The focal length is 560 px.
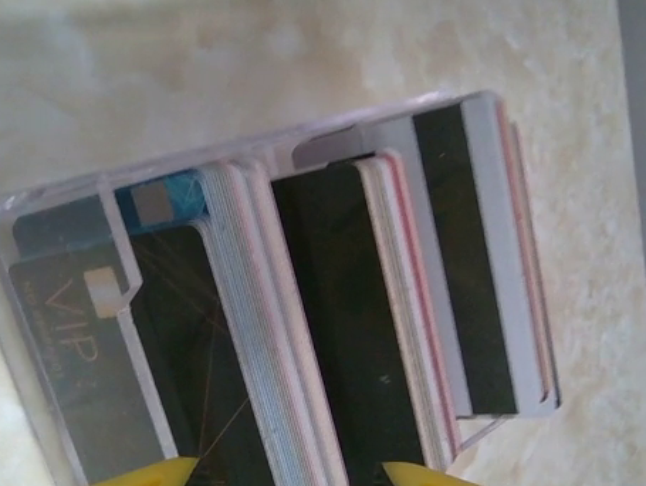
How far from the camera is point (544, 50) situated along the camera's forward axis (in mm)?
359

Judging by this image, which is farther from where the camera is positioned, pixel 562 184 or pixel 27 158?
pixel 562 184

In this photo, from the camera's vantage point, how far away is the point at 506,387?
0.15 metres

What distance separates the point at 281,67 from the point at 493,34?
0.528ft

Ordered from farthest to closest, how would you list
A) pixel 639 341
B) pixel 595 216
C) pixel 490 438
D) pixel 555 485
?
pixel 639 341 > pixel 595 216 > pixel 555 485 > pixel 490 438

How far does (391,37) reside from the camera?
0.820 ft

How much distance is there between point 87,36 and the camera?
153 mm

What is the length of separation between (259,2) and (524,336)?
0.14m

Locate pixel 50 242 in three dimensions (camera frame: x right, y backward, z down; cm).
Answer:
(-6.1, -12.2, 0.0)

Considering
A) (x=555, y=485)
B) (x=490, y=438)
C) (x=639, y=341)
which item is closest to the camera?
(x=490, y=438)

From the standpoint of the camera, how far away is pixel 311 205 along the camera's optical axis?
0.13 metres

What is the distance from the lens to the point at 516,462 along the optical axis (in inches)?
12.21

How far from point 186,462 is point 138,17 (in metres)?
0.13

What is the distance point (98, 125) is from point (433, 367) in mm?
112

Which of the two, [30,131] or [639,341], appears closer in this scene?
[30,131]

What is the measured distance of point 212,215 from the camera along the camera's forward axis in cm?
11.1

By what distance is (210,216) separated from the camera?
111 mm

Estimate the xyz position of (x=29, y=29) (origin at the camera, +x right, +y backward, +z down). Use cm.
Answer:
(-7.6, -14.2, -5.5)

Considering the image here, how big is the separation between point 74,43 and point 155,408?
101 mm

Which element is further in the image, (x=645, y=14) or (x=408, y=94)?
(x=645, y=14)

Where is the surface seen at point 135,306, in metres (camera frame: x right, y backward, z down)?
(-0.039, -0.115, 0.013)

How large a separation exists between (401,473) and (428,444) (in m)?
0.06

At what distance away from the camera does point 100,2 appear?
0.16 meters
